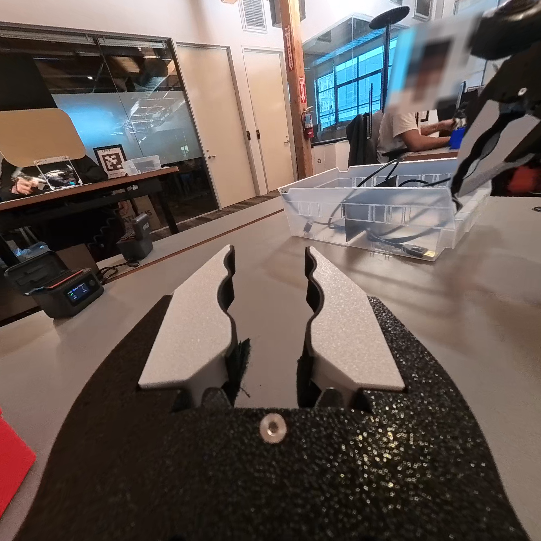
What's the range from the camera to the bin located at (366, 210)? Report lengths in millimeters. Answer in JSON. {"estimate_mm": 334}
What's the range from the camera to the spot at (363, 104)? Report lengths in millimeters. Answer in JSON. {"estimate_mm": 4598}
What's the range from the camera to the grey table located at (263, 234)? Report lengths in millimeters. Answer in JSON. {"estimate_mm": 535}
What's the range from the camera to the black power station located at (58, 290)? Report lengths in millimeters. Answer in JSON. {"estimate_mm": 332}
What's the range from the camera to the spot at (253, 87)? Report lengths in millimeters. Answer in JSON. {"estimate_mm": 4130}
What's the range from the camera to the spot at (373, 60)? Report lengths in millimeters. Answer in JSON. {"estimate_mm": 4240}
